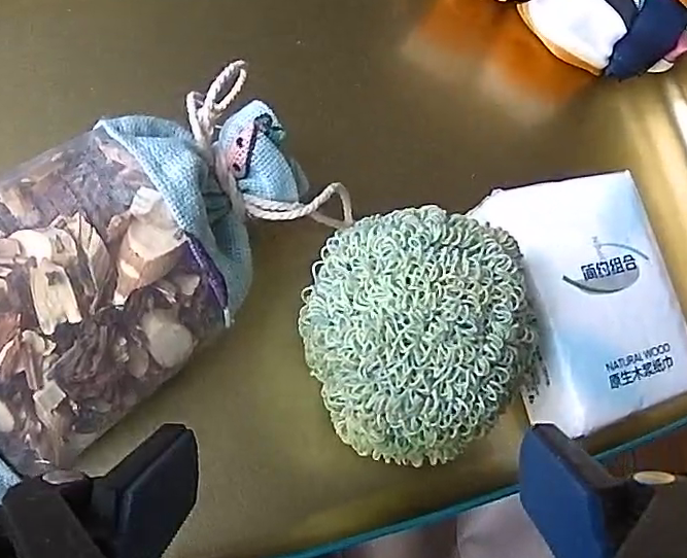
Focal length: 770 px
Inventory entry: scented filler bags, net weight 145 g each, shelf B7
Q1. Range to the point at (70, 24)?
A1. I'd say 22 cm.

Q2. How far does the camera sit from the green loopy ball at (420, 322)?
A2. The depth is 18 cm.

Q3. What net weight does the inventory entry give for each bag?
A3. 145 g each

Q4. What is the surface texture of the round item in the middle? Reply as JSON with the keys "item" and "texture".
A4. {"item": "round item in the middle", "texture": "covered in small loops"}

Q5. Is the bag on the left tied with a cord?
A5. Yes, a pale cord is tied around the neck of the bag.

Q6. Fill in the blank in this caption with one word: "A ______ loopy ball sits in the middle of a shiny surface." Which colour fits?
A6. Green

